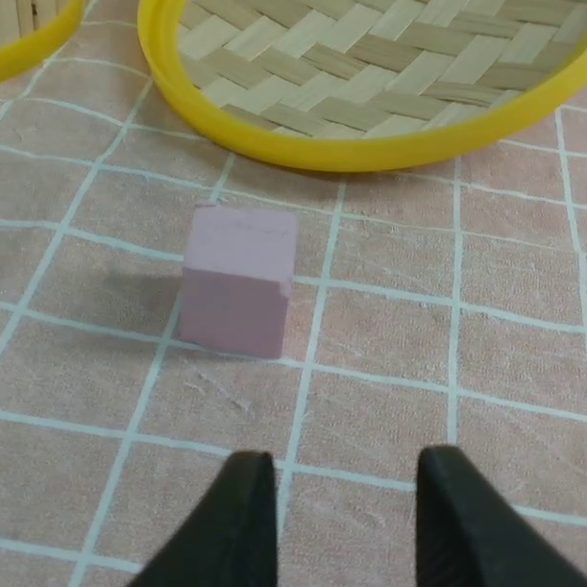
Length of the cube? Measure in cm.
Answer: 5 cm
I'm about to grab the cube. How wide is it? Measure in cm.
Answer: 3 cm
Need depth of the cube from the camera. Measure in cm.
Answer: 26 cm
